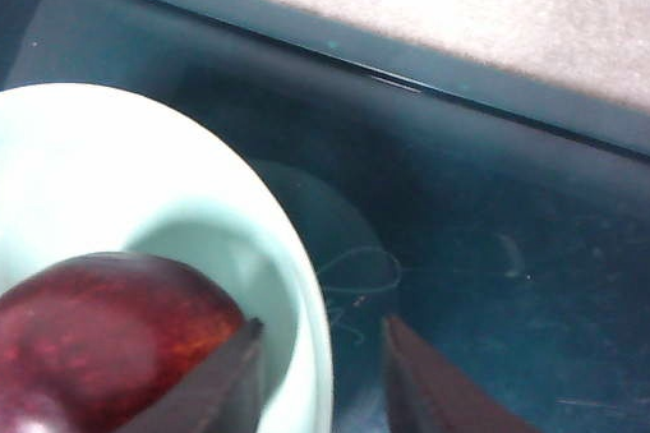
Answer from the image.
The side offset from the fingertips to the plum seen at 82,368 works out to 0.05 metres to the left.
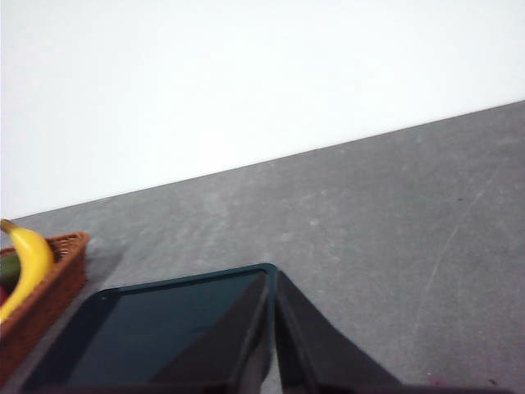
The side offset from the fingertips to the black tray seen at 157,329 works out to 0.12 metres to the left.
